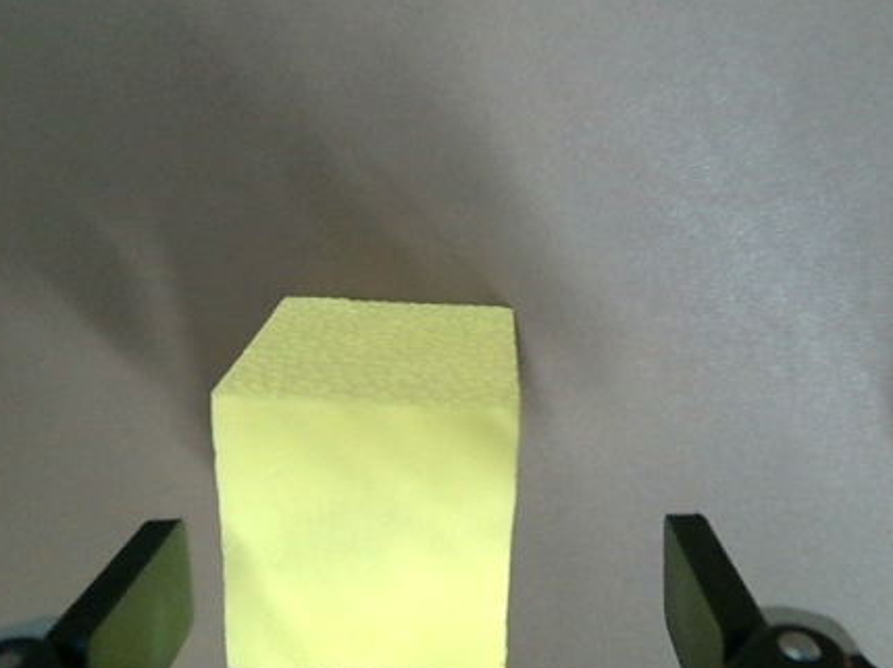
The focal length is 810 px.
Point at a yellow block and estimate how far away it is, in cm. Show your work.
Pixel: (367, 413)
Opposite edges: (219, 481), (515, 495)
Span in pixels = sqrt((515 - 219)^2 + (495 - 481)^2) = 296 px
Actual span: about 5.7 cm
Distance from the camera = focal length * actual span / span in pixels = 810 * 5.7 / 296 = 15.6 cm
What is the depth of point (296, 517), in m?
0.157
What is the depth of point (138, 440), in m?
0.217
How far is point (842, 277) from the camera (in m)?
0.207
